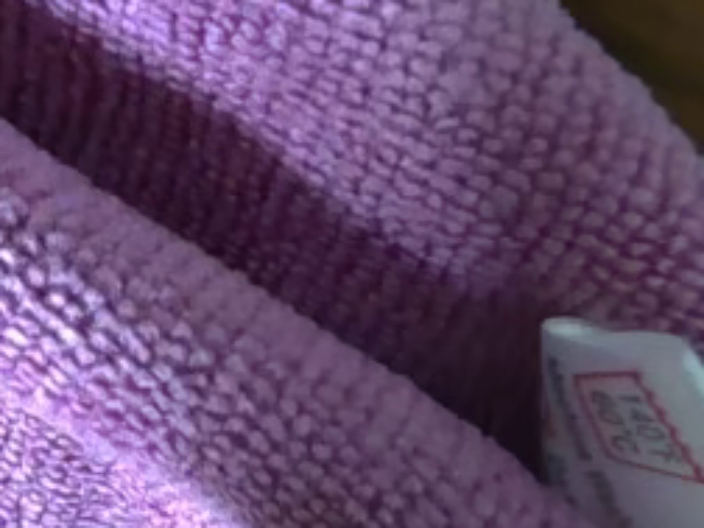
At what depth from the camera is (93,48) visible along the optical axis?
72 mm

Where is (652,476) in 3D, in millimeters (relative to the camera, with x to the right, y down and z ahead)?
(24, 17, 73)

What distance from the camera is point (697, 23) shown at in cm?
6.8

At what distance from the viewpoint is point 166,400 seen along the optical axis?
0.07 metres

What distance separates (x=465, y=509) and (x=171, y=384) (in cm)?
2.5

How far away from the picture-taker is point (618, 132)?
68 mm

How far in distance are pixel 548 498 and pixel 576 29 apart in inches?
1.45

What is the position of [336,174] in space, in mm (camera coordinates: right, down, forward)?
(-1, -7, 74)

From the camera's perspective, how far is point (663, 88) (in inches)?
2.78

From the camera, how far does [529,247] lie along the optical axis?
0.239 feet

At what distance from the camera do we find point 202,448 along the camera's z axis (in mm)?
69

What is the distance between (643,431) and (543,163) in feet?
0.07

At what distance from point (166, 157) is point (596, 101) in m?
0.03

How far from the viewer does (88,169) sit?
0.08m

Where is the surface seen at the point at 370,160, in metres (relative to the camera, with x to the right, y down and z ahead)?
(0.001, -0.008, 0.072)

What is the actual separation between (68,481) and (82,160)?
0.03 metres

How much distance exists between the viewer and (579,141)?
69 millimetres
